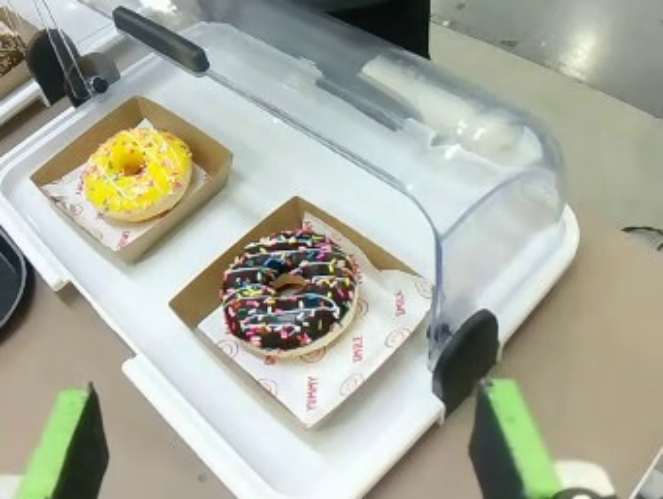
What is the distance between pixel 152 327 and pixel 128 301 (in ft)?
0.110

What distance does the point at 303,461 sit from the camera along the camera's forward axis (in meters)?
0.420

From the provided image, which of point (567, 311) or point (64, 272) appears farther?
point (64, 272)

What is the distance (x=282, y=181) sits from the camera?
577 mm

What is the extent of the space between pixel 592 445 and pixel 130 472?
11.82 inches

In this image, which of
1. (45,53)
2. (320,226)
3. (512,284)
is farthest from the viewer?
(45,53)

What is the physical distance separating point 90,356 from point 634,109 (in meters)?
1.652

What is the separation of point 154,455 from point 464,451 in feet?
0.666

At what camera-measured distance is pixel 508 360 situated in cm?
45.7

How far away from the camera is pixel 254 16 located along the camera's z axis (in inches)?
18.58

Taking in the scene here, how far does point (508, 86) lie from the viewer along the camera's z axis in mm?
1853

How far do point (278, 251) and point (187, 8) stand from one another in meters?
0.194

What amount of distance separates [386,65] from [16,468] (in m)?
0.375

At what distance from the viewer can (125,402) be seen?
47.3 cm

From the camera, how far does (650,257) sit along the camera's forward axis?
0.488 m

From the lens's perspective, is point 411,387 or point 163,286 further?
point 163,286

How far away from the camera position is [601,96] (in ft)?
5.854

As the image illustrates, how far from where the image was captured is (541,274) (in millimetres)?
465

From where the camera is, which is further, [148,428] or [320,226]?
[320,226]

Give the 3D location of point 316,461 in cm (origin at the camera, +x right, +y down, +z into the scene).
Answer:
(-0.7, 13.0, 41.9)

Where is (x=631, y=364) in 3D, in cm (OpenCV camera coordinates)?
(20.3, 8.0, 44.1)

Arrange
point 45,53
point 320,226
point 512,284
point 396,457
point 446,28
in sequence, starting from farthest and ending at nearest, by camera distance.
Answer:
point 446,28 > point 45,53 > point 320,226 > point 512,284 > point 396,457

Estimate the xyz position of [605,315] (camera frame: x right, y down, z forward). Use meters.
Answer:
(0.193, 0.049, 0.466)
